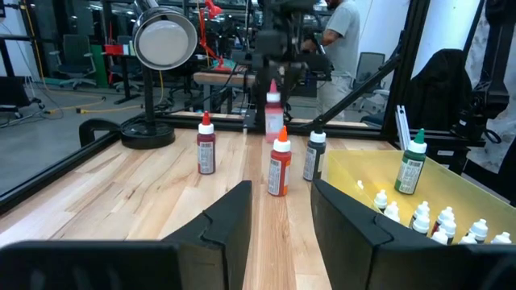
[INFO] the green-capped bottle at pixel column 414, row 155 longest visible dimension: 121mm.
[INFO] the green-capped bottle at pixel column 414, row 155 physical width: 35mm.
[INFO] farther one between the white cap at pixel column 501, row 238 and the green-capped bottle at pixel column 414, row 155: The green-capped bottle.
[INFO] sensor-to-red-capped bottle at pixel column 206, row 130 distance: 480mm.
